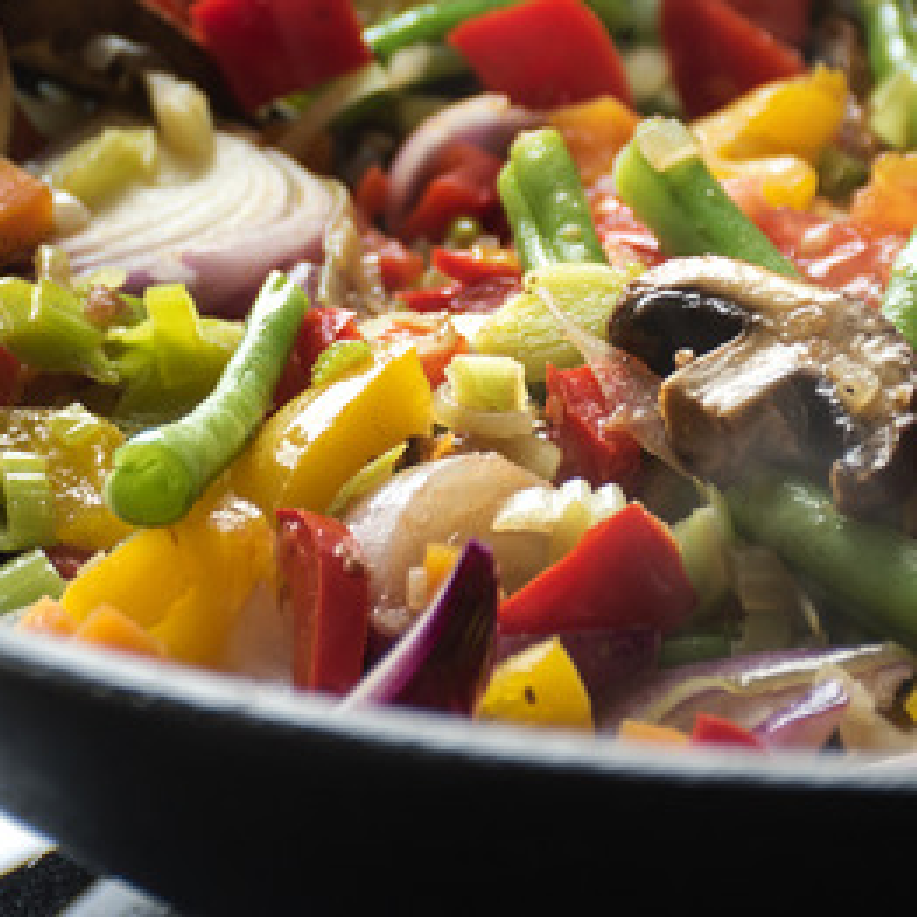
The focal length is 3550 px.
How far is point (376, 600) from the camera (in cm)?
33.9
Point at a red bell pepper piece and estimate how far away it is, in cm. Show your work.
Location: (607, 582)
Endpoints: (498, 617), (684, 561)
Size in pixels = √((684 − 498)² + (617 − 561)²) = 194 px
Actual size ≈ 1.8 cm
Distance from the camera = focal length × actual size / size in pixels = 3550 × 1.8 / 194 = 32.9 cm
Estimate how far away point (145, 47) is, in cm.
42.3
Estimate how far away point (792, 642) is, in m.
0.342
